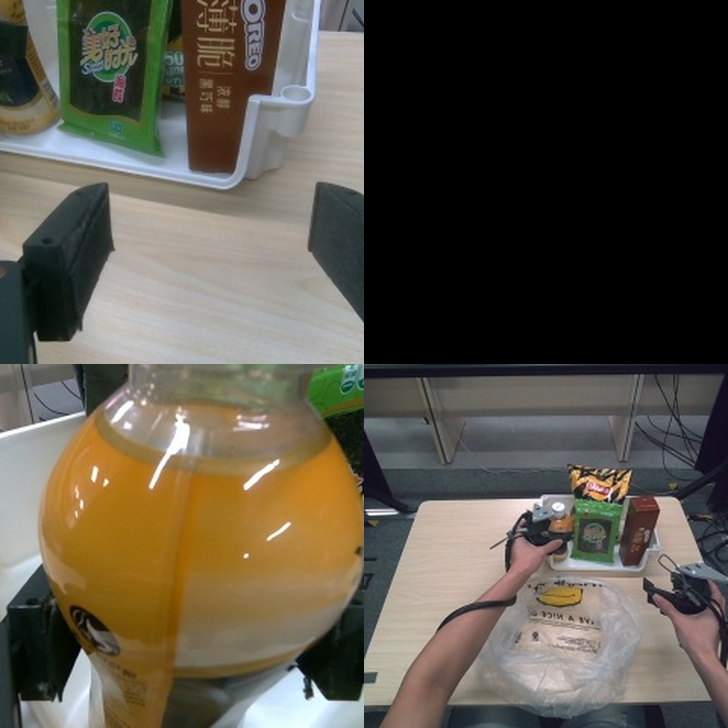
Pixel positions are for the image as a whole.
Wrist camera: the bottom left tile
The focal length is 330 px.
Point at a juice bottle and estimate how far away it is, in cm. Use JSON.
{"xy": [199, 539], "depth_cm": 5.0}
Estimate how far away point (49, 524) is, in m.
0.059
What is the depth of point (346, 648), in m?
0.072
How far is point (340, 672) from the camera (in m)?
0.074
